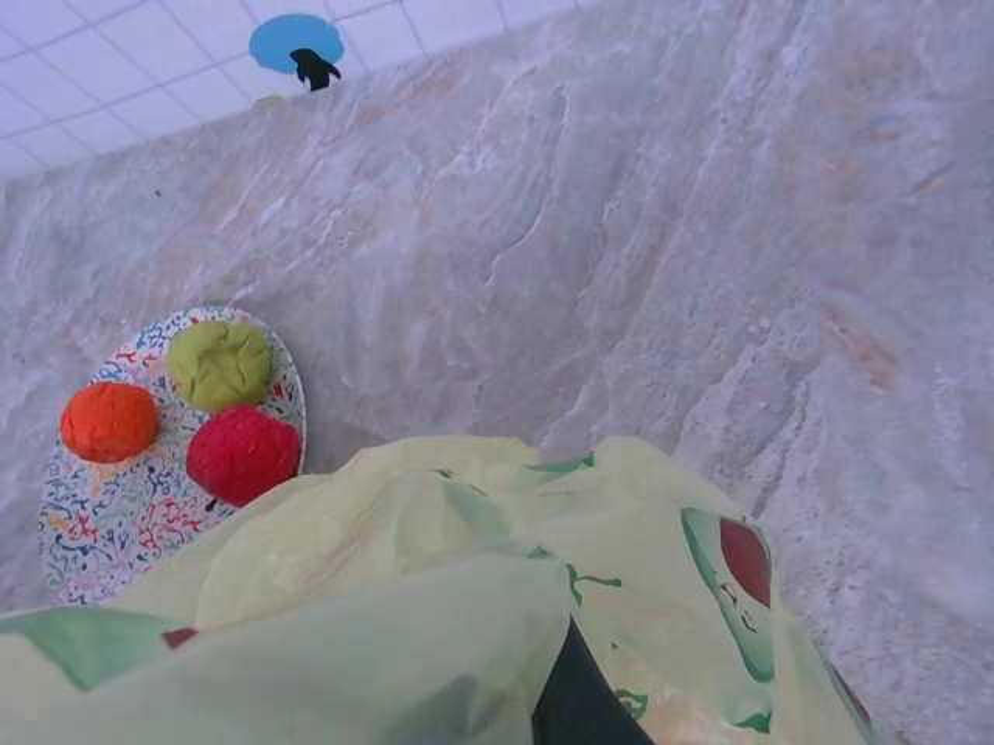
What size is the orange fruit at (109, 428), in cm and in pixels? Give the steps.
True size ≈ 6.0 cm
Edges: (109, 382), (109, 463)
Apparent size = 463 - 382 = 81 px
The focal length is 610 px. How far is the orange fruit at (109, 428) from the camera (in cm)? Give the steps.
Depth = focal length × true size / apparent size = 610 × 6.0 / 81 = 45.2 cm
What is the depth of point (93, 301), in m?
0.566
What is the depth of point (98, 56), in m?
0.552
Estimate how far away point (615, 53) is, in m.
0.445
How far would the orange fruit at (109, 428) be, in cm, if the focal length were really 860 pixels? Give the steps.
Depth = focal length × true size / apparent size = 860 × 6.0 / 81 = 63.7 cm
